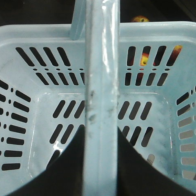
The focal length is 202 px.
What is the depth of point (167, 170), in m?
0.294
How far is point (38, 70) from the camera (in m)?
0.291
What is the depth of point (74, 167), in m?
0.075
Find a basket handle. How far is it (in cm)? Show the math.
Position in the image: (102, 81)
Edge pixels: (85, 97), (117, 98)
Size in pixels = sqrt((117 - 85)^2 + (98 - 97)^2) = 32 px
True size ≈ 1.3 cm
Depth = focal length * true size / size in pixels = 202 * 1.3 / 32 = 8.2 cm
